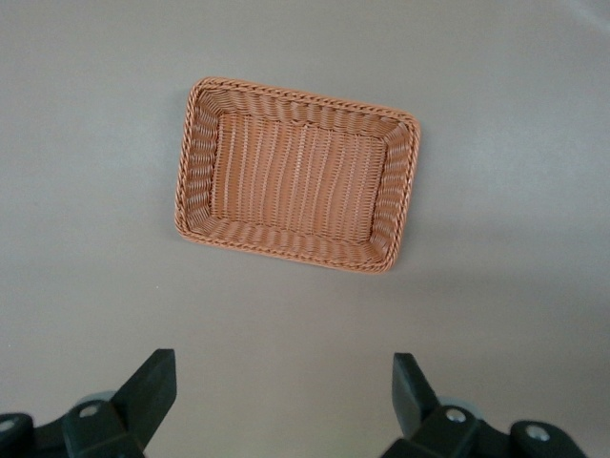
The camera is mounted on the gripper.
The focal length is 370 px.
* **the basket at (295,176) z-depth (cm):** 60.5
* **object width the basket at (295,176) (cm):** 34.3
